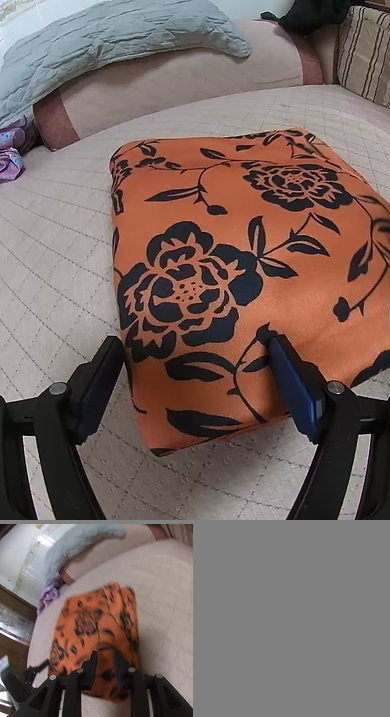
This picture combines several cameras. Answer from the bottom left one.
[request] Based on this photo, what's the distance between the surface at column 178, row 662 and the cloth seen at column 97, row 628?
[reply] 143 mm
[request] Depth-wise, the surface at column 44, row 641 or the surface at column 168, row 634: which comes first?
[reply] The surface at column 168, row 634
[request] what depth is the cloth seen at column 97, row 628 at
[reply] 149 mm
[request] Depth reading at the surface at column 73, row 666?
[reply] 143 mm
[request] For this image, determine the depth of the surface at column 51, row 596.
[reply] 601 mm
